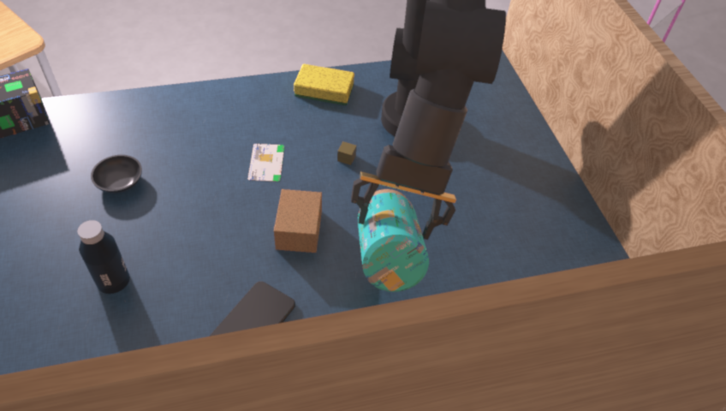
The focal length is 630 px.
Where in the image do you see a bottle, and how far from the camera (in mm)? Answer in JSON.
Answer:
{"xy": [103, 258], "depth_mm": 853}

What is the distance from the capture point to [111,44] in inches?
104.26

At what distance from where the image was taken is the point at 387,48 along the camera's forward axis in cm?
273.1

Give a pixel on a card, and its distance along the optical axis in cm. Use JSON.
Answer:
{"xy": [266, 162], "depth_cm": 109.7}

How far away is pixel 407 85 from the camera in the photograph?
42.53 inches

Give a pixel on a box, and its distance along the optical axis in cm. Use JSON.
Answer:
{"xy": [298, 221], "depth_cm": 95.7}

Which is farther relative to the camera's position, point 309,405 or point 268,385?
point 309,405

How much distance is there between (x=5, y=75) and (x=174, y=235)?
1.435ft

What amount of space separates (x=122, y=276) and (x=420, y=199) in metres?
0.481

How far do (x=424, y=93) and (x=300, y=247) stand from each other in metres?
0.345

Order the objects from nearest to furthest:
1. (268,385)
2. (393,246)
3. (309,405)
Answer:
(268,385) < (309,405) < (393,246)

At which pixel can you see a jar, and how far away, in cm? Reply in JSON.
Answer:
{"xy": [392, 243], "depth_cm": 76.9}

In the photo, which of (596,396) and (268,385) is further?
(596,396)

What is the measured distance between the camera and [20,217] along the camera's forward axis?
0.996m

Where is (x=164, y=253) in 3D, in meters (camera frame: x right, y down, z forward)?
(-0.303, 0.074, 0.965)

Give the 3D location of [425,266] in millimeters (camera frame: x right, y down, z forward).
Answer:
(77, 76, 786)

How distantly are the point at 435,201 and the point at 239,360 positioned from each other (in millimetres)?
453

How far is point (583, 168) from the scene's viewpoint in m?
1.100

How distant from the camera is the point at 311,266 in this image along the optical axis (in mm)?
964

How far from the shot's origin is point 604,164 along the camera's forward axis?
1035 millimetres

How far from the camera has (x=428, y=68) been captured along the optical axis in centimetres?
72.8
